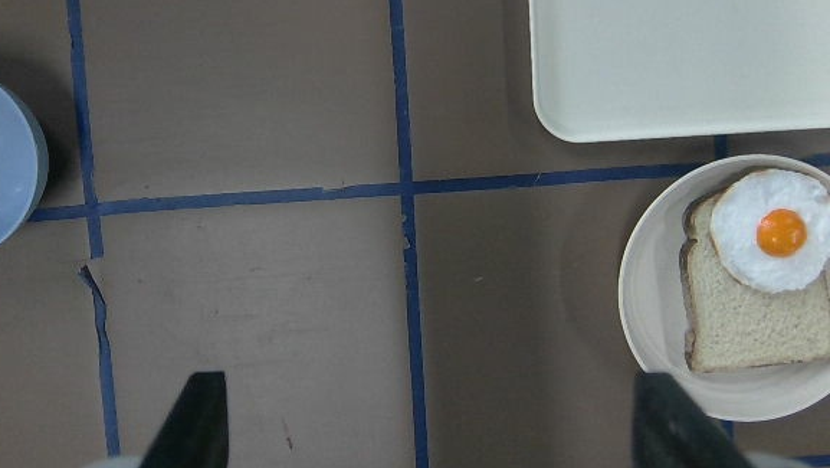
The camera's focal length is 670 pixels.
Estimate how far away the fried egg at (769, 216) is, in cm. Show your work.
Physical span ≈ 8.9 cm
Opposite edges: (769, 169), (769, 291)
Span in the image = 291 - 169 = 122 px
Distance = focal length × physical span / span in the image = 670 × 8.9 / 122 = 48.9 cm
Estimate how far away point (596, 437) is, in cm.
51.7
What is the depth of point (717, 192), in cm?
49.6
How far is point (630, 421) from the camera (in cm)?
51.6
